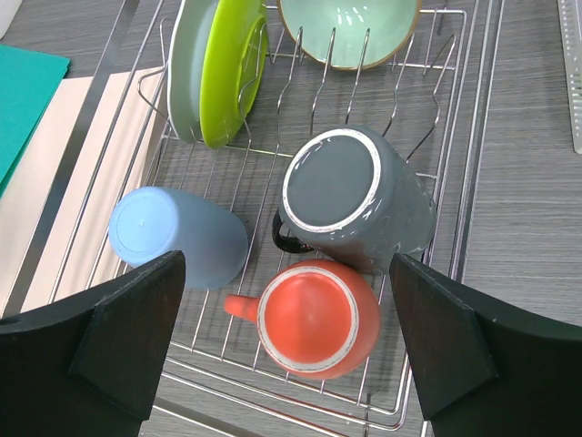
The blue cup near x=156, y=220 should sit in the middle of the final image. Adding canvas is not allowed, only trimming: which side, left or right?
Right
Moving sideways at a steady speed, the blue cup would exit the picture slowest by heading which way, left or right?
Right
